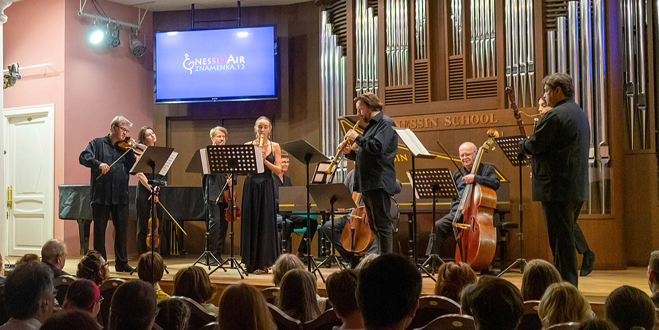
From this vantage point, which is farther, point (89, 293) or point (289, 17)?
point (289, 17)

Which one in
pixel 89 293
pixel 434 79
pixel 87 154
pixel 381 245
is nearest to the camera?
pixel 89 293

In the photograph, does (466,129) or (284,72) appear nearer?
(466,129)

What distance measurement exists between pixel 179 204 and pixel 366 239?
300 cm

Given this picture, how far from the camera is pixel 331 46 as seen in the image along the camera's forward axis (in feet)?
30.5

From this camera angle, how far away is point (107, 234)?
32.3 ft

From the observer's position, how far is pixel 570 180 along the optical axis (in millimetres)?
4589

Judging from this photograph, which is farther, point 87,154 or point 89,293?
point 87,154

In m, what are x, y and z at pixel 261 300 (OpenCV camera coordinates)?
(-0.24, 0.48, 2.32)

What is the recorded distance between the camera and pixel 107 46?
1011 cm

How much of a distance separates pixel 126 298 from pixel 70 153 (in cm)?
797

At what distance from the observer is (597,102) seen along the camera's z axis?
735 cm

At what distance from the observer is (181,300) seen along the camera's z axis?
3127 mm

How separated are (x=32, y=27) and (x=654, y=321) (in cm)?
988

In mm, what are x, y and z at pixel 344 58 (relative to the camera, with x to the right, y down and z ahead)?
(207, -1500, 9164)

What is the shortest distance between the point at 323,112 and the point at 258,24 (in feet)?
6.72

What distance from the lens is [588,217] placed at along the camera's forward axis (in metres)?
7.23

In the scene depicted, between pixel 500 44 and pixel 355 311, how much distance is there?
19.5 feet

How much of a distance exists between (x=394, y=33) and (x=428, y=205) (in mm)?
2472

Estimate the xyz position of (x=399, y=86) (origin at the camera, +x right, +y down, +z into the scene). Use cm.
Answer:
(92, -103, 848)

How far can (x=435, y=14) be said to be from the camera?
842 cm

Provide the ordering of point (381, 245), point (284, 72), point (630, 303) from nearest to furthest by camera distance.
point (630, 303) → point (381, 245) → point (284, 72)

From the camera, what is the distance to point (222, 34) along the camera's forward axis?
10.00m
